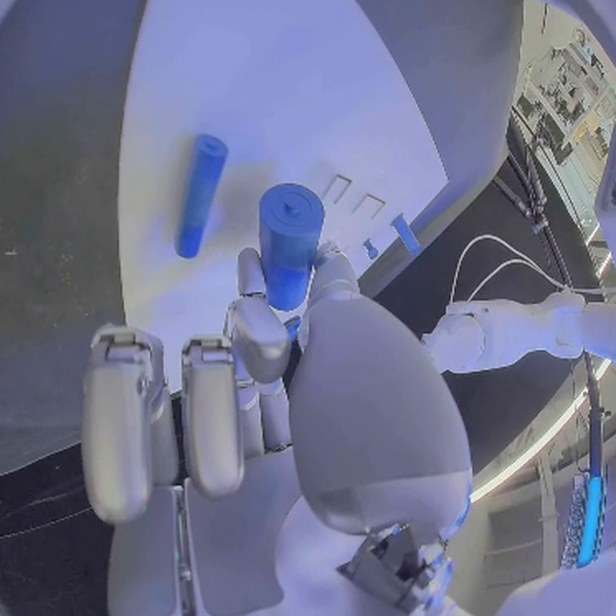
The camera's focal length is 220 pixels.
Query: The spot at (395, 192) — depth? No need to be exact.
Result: approximately 22 cm
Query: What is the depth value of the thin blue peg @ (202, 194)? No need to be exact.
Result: approximately 8 cm
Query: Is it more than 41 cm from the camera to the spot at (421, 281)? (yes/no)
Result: yes
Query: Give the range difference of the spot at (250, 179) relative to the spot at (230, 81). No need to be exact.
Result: approximately 4 cm
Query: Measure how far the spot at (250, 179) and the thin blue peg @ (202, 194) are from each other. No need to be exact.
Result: approximately 4 cm
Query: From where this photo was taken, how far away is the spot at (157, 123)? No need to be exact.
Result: approximately 6 cm
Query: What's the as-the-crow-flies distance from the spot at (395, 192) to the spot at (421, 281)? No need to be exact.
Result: approximately 59 cm
